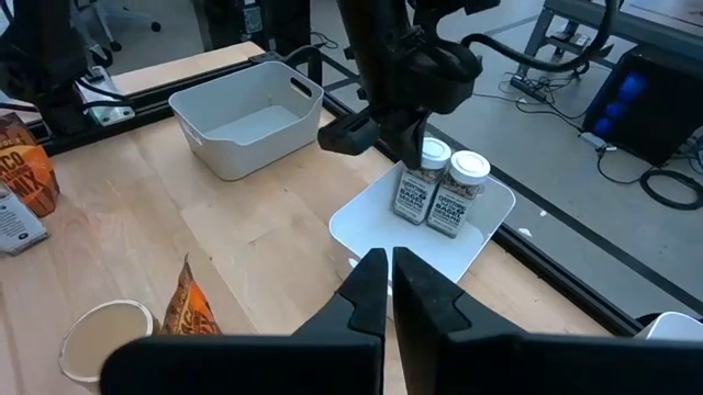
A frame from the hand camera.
<question>Of the two sideways gaps around the white cap at 469,170, is the gap to the left border the larger one? Return JSON.</question>
<answer>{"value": "yes"}</answer>
<question>Does the left side of the frame lie nearer to the white-capped spice jar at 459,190 than the right side does? Return JSON.</question>
<answer>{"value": "no"}</answer>
<question>If the gripper moved a little to the left in this view, would it get closer to the white-capped spice jar? Return JSON.</question>
<answer>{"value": "no"}</answer>
